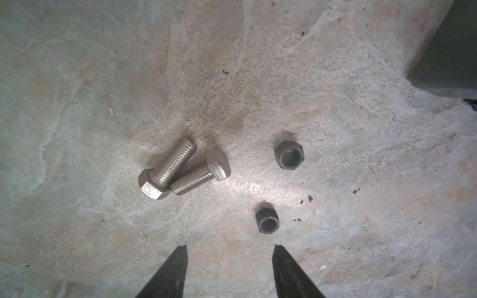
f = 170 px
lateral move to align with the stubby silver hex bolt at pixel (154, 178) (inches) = 2.2 to the left
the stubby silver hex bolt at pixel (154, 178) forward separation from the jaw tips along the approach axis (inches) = 1.9
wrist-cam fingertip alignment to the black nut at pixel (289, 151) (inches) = 1.9 to the right / 1.3 up
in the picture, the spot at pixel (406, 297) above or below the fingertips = below
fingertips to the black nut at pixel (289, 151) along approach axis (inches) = 2.4
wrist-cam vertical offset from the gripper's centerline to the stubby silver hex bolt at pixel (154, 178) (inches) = 0.7 up
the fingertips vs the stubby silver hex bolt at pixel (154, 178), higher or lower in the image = lower
